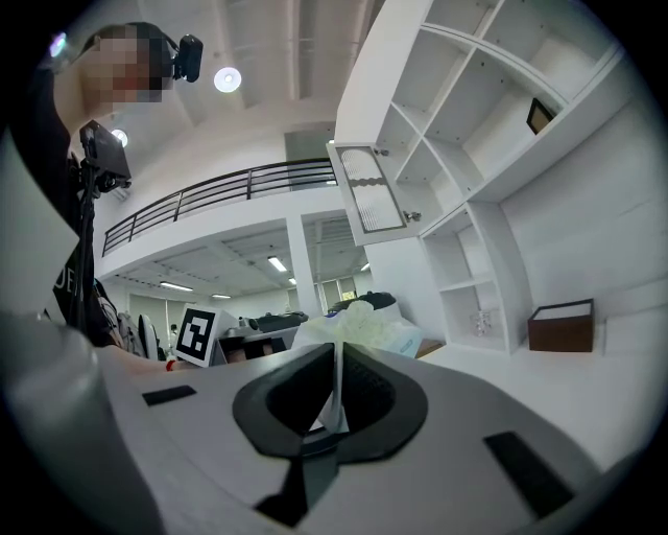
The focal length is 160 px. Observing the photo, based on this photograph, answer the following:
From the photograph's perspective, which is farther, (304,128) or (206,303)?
(206,303)

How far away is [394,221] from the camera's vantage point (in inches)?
26.11

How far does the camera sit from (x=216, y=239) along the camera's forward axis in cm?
215.1

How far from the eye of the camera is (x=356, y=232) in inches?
24.78

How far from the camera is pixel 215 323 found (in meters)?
0.14

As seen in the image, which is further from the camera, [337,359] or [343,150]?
[343,150]

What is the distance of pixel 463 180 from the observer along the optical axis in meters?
0.42

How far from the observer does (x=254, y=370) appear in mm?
63

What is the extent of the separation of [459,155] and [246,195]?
109.59 inches

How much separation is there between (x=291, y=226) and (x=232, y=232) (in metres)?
0.95

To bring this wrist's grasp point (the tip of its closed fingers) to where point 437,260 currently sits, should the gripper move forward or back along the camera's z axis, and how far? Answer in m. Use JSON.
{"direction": "forward", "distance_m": 0.521}

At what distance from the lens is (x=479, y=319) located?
52.5 cm

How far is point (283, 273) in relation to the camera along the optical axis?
14.916 ft

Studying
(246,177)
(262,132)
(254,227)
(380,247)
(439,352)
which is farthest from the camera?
(262,132)

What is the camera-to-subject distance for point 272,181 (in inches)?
95.59

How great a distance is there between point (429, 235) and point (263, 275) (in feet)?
14.82

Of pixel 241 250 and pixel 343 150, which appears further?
pixel 241 250

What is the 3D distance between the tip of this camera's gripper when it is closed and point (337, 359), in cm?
1.7

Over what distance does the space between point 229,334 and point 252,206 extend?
7.906ft

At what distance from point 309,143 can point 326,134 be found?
1.586ft

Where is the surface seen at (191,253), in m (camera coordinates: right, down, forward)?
(-2.805, -0.232, 2.402)

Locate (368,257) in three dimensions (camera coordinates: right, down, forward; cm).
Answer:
(42.9, -10.4, 205.2)

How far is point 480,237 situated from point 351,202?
1.677 ft

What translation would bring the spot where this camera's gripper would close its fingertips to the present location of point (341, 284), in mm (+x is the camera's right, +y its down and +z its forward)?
(192, 625, 5357)

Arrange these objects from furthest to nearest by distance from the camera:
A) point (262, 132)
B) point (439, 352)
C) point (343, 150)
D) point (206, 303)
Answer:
point (206, 303)
point (262, 132)
point (343, 150)
point (439, 352)

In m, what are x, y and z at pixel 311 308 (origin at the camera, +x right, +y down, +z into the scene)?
(-0.297, 0.515, 1.816)

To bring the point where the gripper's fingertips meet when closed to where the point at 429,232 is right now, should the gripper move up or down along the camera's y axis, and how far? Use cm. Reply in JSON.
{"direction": "up", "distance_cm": 19.0}
